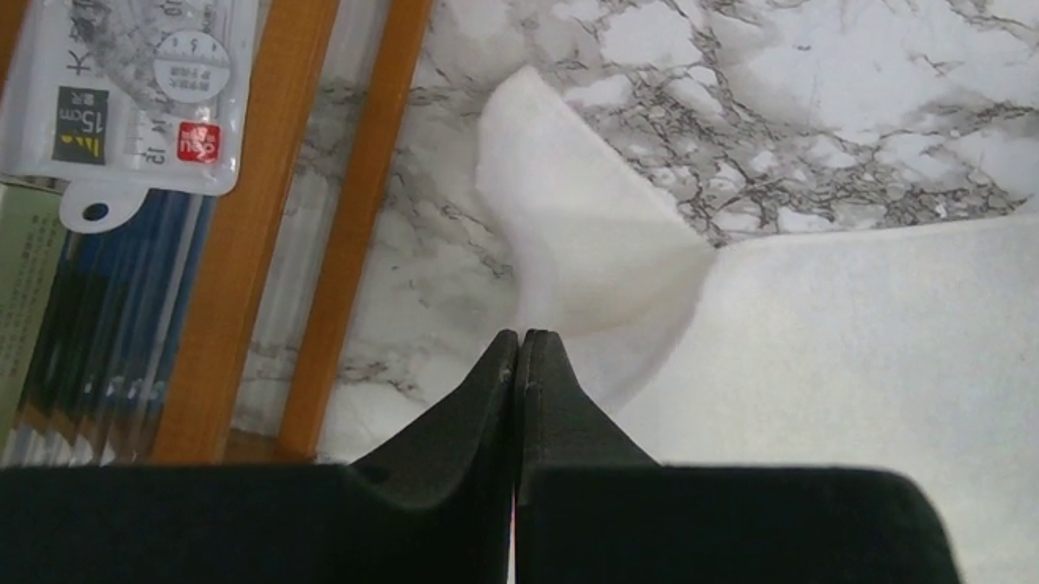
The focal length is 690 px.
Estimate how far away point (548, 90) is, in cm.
39.1
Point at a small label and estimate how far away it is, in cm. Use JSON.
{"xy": [84, 101], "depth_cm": 22.4}
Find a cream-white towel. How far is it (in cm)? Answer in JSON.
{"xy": [976, 354], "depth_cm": 40.5}
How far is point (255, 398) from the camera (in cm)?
38.1
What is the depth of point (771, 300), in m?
0.40
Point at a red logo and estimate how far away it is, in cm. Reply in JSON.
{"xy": [199, 133], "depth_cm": 22.5}
